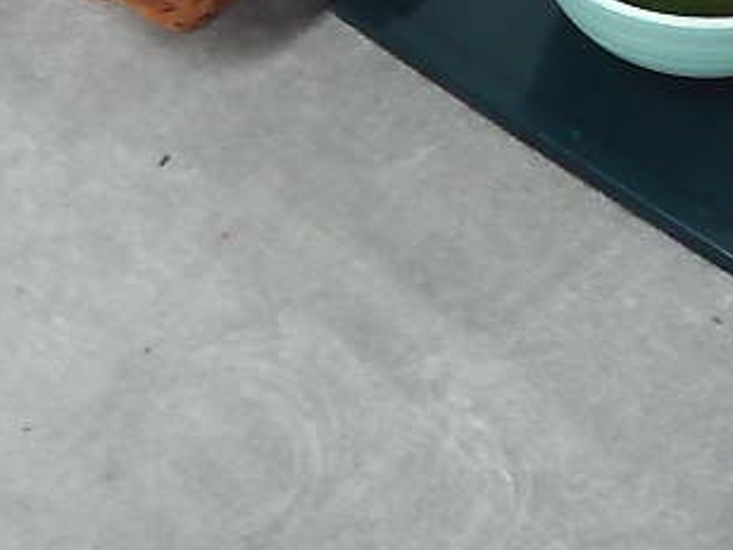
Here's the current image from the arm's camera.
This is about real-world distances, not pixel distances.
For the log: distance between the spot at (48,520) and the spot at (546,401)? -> 16.2 centimetres
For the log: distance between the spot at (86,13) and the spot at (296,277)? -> 16.1 centimetres
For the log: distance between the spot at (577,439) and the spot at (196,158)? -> 17.1 centimetres
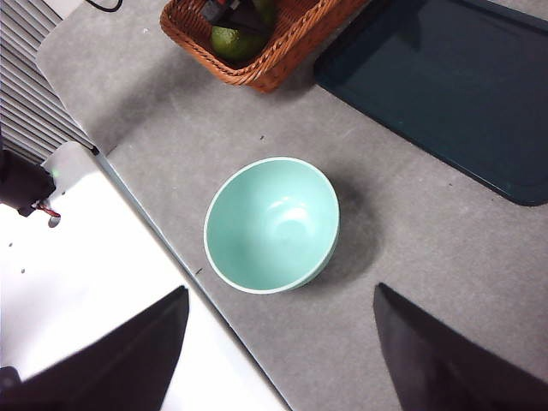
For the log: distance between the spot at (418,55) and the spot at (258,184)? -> 20.9 centimetres
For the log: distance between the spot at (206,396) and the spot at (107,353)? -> 28.7 centimetres
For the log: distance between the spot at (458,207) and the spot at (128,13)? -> 56.6 centimetres
